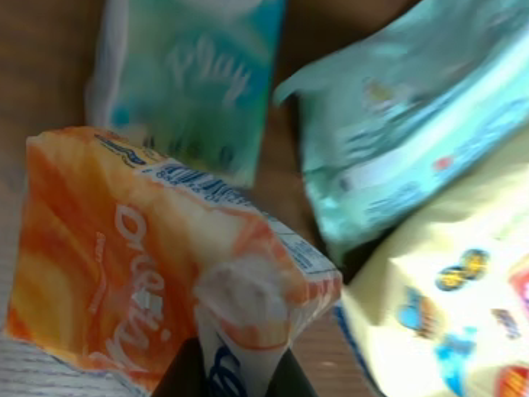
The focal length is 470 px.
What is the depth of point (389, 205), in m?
0.157
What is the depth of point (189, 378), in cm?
7.6
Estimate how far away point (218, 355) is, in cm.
7.2
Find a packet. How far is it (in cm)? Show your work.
Position in the image: (178, 89)
Edge pixels: (101, 37), (271, 66)
Apparent span = sqrt((271 - 101)^2 + (66 - 37)^2) = 172 px
Physical span: about 5.1 cm
Distance from the camera = focal length * physical span / apparent span = 470 * 5.1 / 172 = 13.9 cm
